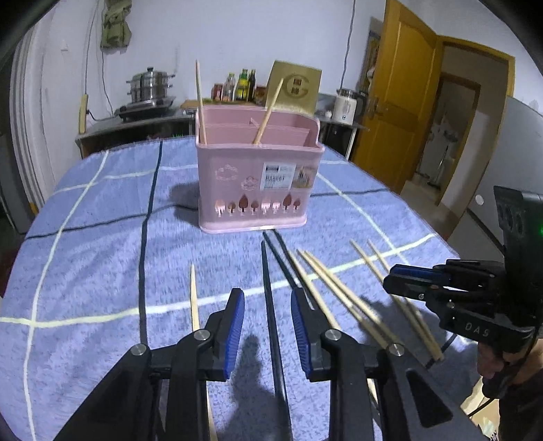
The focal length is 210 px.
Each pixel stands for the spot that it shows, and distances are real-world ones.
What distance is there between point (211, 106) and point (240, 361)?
11.44 inches

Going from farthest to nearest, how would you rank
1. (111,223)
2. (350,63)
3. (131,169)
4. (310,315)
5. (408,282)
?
(350,63) → (131,169) → (111,223) → (408,282) → (310,315)

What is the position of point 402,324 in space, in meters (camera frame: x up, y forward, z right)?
(-0.110, 0.179, 0.144)

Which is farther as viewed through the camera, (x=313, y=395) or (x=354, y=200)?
(x=354, y=200)

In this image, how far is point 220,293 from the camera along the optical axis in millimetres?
188

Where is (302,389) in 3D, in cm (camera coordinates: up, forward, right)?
(-13.0, 12.5, 2.5)

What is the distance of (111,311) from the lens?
0.474 feet

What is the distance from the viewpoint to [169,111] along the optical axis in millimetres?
1005

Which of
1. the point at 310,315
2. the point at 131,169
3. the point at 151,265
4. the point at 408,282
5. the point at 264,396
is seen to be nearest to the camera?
the point at 310,315

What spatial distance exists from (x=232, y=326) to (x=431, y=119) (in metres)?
3.751

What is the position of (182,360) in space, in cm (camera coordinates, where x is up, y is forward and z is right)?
(-4.8, 5.7, -3.1)

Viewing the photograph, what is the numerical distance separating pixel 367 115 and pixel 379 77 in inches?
13.21

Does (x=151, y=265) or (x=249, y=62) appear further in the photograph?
(x=249, y=62)

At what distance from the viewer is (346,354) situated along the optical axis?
0.061m

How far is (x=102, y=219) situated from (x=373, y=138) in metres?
1.703

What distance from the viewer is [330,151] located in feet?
2.000

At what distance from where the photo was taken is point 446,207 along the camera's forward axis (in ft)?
7.614

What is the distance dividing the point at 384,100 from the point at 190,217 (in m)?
1.634

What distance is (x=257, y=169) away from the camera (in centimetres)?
22.6

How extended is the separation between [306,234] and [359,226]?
9.6 cm

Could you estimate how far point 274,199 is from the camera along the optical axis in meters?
0.259

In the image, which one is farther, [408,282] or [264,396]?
[408,282]

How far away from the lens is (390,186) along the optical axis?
1.834m
